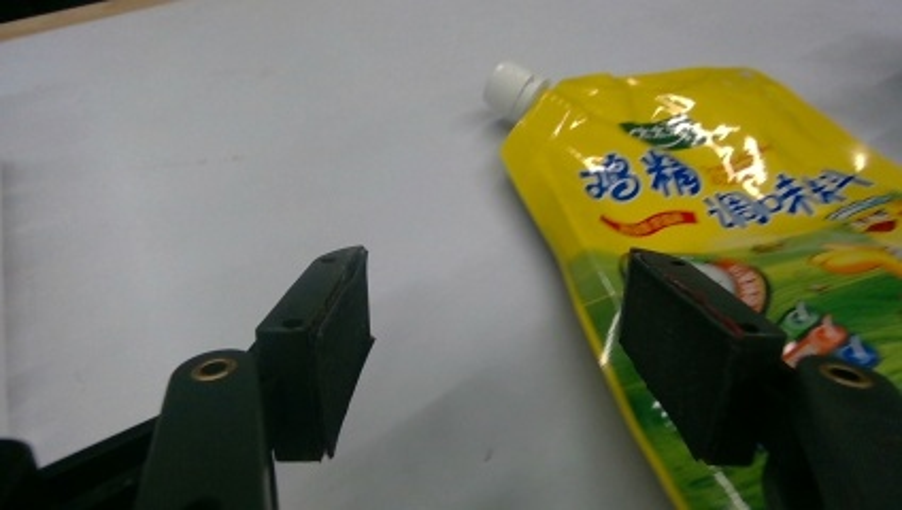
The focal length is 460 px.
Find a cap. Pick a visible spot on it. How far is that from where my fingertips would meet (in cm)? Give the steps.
Where the fingertips would meet: at (490, 285), depth ≈ 11.4 cm
Cap: at (515, 88), depth ≈ 18.5 cm
Ahead = object depth - fingertip depth = 18.5 - 11.4 = 7.1 cm
Right of the fingertips ≈ 1.6 cm
Down from the fingertips ≈ -7.5 cm
Distance = √(ahead² + right² + down²) = √(7.1² + 1.6² + (-7.5)²) = 10.5 cm
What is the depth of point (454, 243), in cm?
16.0
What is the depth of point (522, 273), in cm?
15.2
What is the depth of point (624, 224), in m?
0.16
